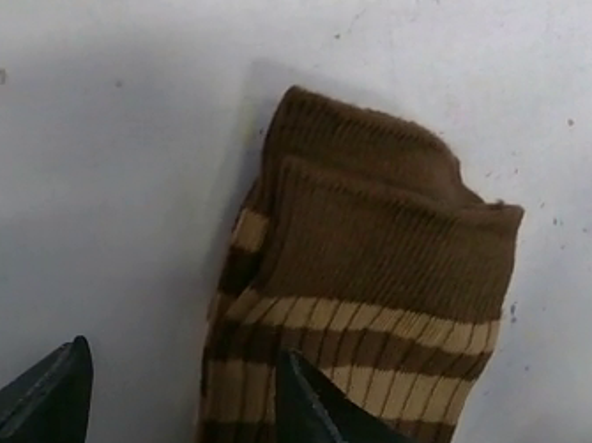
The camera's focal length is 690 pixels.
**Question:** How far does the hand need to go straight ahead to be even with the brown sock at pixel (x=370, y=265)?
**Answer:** 3.1 centimetres from the fingertips.

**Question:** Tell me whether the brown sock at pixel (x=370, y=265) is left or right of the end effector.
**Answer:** For the brown sock at pixel (x=370, y=265), it's right.

